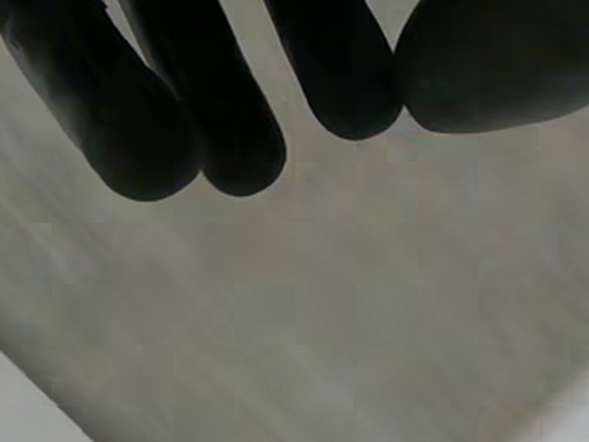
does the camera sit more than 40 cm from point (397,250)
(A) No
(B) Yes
B
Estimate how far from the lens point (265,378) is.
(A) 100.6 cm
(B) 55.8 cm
B
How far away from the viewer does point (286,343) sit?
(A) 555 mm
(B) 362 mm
A
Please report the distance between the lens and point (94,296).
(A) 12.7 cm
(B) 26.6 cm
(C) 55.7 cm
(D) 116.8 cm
C
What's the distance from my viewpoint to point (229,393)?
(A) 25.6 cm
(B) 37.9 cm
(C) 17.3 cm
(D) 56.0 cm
D
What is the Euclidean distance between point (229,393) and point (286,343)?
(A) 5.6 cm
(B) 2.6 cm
A
